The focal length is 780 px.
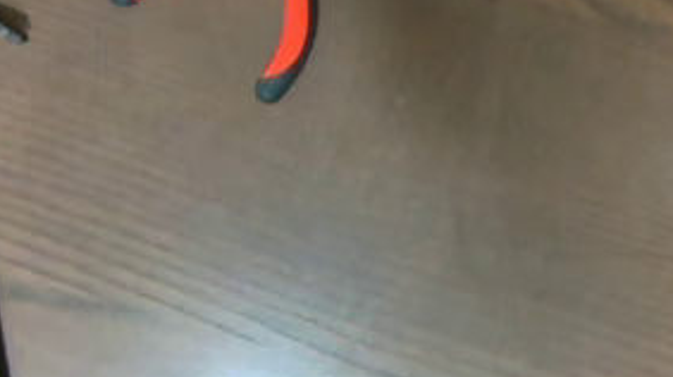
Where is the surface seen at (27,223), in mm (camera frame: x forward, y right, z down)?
(350, -124, 14)

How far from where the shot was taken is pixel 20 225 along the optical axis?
350 millimetres

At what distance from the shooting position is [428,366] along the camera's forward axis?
33.7 cm

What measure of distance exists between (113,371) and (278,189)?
0.10m

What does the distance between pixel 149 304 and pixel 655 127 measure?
0.23 metres

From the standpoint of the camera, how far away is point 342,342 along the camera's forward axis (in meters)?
0.34

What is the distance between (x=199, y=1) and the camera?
0.35 meters

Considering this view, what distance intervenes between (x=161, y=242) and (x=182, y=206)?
17 mm

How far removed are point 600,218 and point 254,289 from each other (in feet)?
0.51

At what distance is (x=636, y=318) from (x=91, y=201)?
0.787ft

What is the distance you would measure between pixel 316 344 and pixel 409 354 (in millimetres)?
40

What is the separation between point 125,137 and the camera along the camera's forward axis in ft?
1.15

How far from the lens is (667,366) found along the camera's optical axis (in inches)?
13.00

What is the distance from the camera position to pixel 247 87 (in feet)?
1.14

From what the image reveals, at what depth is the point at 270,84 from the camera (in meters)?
0.34

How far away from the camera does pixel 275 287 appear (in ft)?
1.12

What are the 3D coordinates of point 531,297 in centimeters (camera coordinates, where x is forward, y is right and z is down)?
(33.6, 8.6, 4.8)

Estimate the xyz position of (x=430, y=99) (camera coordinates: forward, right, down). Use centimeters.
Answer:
(34.1, 4.2, -4.0)
